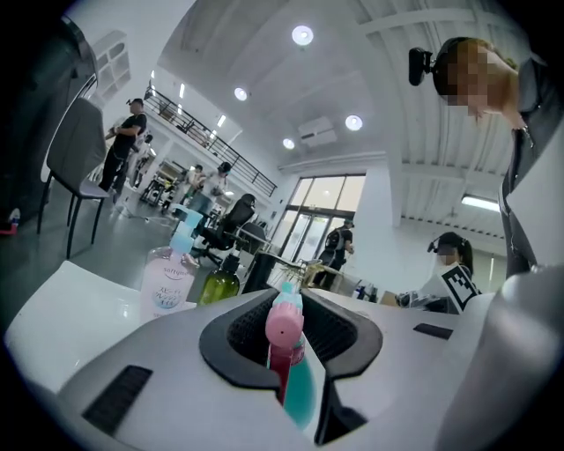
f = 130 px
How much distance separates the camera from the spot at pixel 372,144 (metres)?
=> About 3.52 metres.
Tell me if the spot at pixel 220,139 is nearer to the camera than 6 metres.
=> Yes.
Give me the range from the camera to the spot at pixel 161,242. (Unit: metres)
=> About 1.34 metres.
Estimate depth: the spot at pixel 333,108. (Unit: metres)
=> About 3.17 metres.
